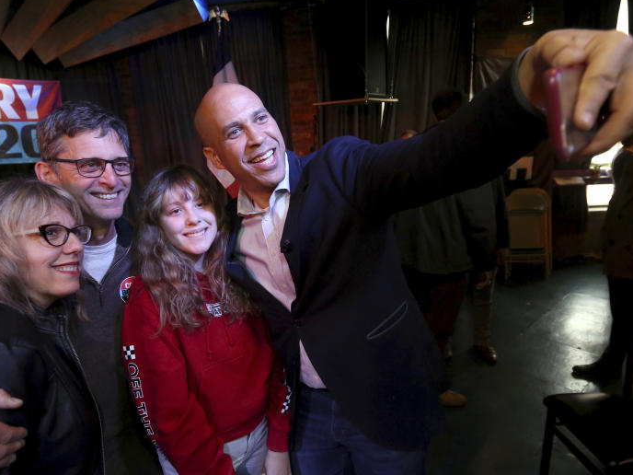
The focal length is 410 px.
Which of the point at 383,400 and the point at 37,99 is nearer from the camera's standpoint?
the point at 383,400

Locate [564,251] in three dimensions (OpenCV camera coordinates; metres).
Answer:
(3.04, 0.18, 5.21)

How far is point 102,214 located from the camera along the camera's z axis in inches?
49.3

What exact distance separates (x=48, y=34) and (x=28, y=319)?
4729 millimetres

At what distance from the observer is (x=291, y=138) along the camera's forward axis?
5.37 m

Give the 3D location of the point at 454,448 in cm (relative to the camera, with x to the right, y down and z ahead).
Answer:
(72, 111, 214)

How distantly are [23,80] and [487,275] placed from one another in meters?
5.14

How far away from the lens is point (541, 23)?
483 cm

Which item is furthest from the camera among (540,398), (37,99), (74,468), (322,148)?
(37,99)

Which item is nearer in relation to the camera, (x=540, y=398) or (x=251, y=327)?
(x=251, y=327)

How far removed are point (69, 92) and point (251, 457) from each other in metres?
5.67

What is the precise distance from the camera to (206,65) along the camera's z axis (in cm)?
528

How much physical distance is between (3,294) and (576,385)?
3.06 meters

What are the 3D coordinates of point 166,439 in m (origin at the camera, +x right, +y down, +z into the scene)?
(-0.40, 0.54, 1.03)

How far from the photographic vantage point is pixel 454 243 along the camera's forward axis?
2473 millimetres

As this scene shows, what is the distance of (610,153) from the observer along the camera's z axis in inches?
218

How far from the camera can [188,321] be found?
1.07m

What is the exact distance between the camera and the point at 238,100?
3.88 ft

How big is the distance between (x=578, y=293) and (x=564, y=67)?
14.8ft

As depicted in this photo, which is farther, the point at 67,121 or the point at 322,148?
the point at 67,121

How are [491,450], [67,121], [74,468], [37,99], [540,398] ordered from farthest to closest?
1. [37,99]
2. [540,398]
3. [491,450]
4. [67,121]
5. [74,468]

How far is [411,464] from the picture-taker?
1.16m

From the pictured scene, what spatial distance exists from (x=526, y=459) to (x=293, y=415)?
58.8 inches
